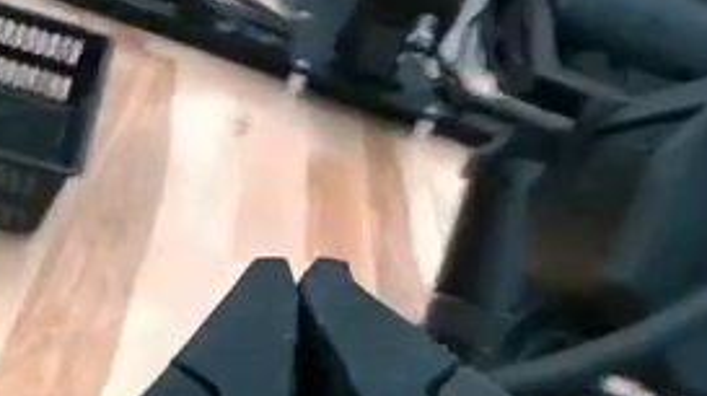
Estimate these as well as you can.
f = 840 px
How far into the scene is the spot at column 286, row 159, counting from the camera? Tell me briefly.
The spot at column 286, row 159 sits about 56.7 centimeters away.
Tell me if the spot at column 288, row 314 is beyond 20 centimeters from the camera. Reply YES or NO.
NO
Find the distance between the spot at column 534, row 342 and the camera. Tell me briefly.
About 22.2 centimeters.
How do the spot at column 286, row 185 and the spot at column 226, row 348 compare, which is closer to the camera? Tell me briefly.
The spot at column 226, row 348 is nearer.
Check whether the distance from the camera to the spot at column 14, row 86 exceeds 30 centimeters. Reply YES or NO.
YES
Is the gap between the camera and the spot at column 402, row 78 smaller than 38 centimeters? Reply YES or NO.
NO
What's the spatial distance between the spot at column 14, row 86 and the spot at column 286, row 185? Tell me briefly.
Around 18.1 centimeters.
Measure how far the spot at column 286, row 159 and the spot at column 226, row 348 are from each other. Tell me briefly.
Estimated: 49.2 centimeters.
